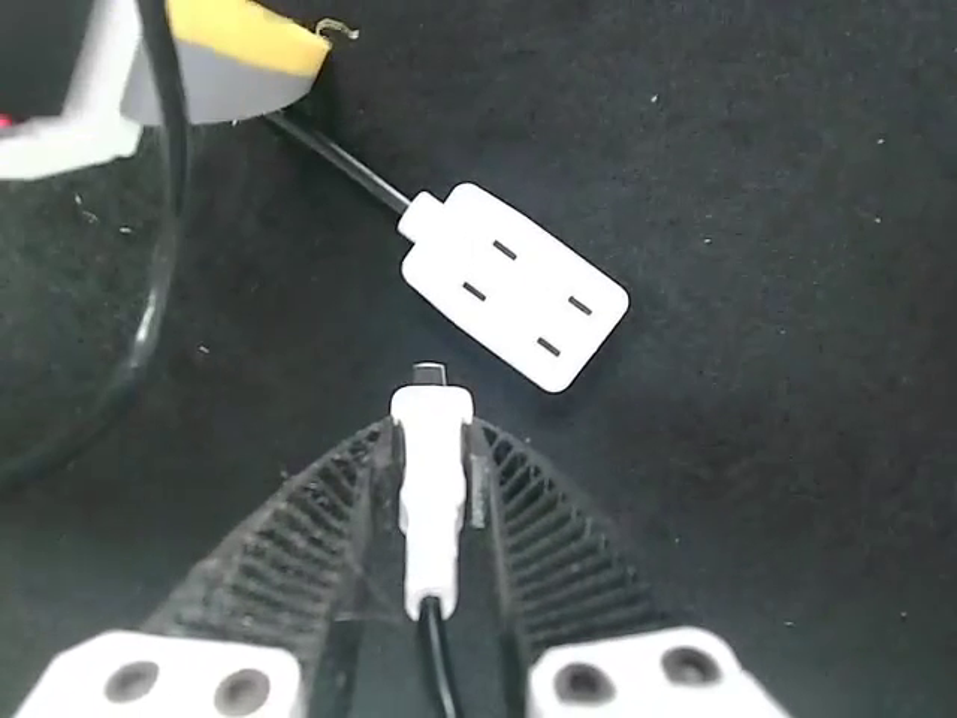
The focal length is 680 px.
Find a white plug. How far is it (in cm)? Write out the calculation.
Position in the image: (513, 287)
Edge pixels: (408, 209), (597, 348)
Apparent size = √((597 - 408)² + (348 - 209)²) = 235 px
Physical size ≈ 5.5 cm
Distance = focal length × physical size / apparent size = 680 × 5.5 / 235 = 15.9 cm
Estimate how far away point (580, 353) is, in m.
0.16
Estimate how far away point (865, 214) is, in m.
0.17
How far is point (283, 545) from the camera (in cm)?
9.3
